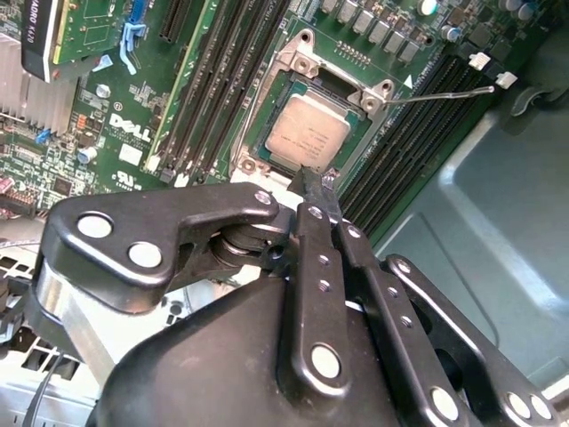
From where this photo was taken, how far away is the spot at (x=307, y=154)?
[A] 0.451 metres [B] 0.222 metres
B

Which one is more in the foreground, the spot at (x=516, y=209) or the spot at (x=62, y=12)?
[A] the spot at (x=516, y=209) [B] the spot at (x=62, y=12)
B

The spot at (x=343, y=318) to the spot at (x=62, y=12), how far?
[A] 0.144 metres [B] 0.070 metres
A

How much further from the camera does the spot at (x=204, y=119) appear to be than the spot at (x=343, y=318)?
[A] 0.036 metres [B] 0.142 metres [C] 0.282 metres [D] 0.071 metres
B

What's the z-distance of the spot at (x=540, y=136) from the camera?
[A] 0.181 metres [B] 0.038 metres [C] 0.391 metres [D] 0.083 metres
A

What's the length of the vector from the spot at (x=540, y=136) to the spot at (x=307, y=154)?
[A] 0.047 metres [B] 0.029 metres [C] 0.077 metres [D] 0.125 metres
D

